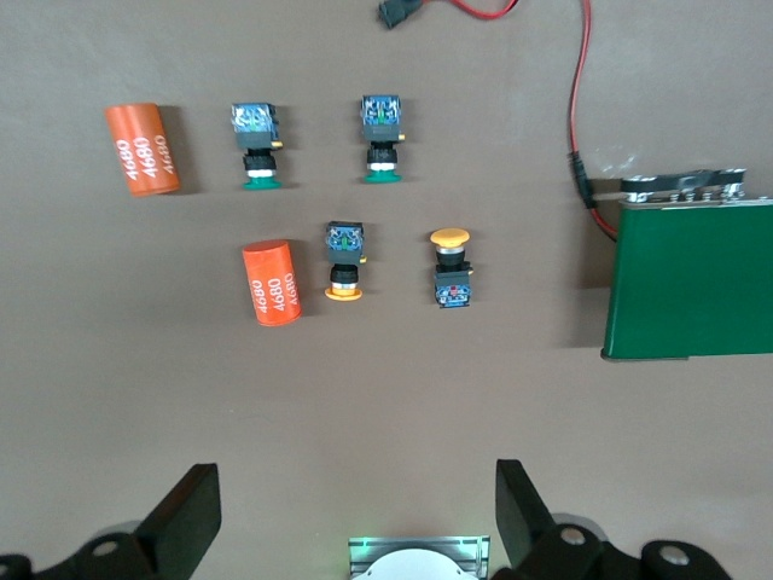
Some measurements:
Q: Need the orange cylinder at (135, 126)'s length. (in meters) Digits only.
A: 0.079
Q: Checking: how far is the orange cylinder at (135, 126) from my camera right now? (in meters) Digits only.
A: 0.417
